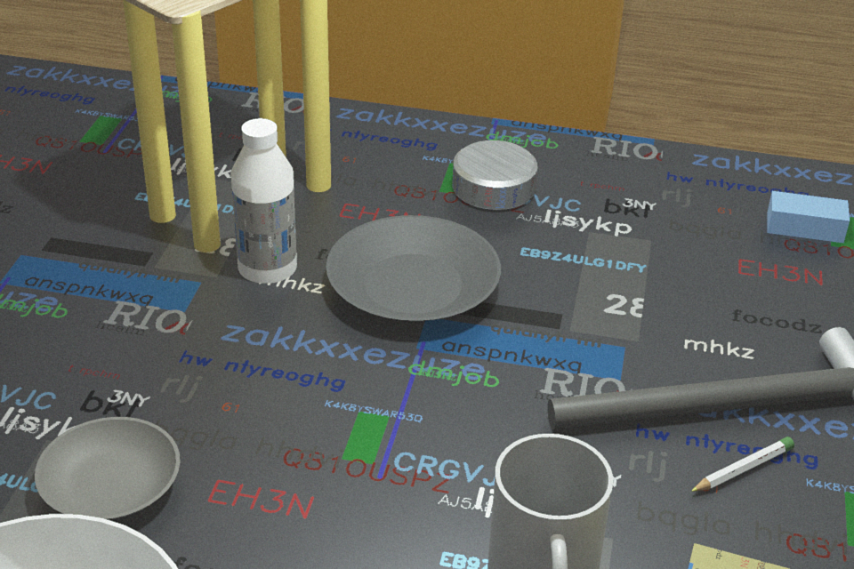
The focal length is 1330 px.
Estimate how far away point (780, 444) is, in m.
1.06
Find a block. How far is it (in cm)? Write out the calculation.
Location: (808, 216)
Edge pixels: (805, 238), (810, 195)
Size in pixels = √((810 − 805)² + (238 − 195)²) = 43 px
Real size ≈ 4.3 cm
Depth = focal length × real size ÷ size in pixels = 1330 × 4.3 ÷ 43 = 133.0 cm
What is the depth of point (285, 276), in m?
1.23
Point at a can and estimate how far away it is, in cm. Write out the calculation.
Location: (495, 175)
Edge pixels: (453, 175), (536, 175)
Size in pixels = 536 − 453 = 83 px
Real size ≈ 8.3 cm
Depth = focal length × real size ÷ size in pixels = 1330 × 8.3 ÷ 83 = 133.0 cm
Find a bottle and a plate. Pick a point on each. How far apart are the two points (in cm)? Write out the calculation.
Bottle: at (263, 206), depth ≈ 117.0 cm
Plate: at (413, 268), depth ≈ 124.0 cm
Difference in the image plane ≈ 14.2 cm
Depth difference = 124.0 − 117.0 = 7.0 cm
Distance = √(difference in the image plane² + depth difference²) = √(14.2² + 7.0²) = 15.8 cm
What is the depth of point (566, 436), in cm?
92.9
